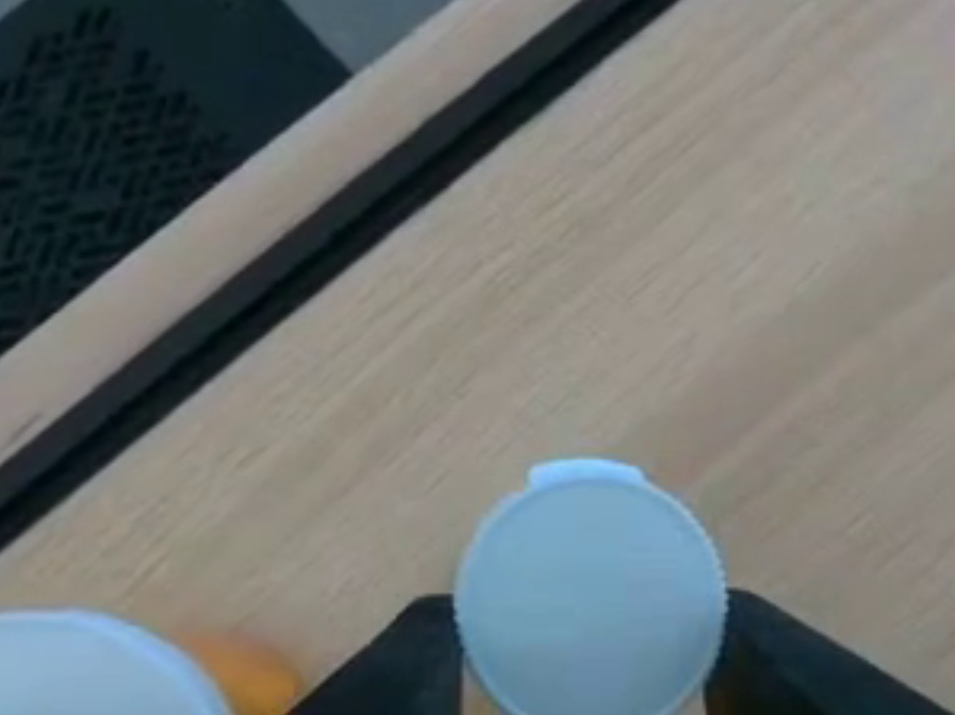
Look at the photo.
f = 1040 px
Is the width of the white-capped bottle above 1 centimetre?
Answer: Yep
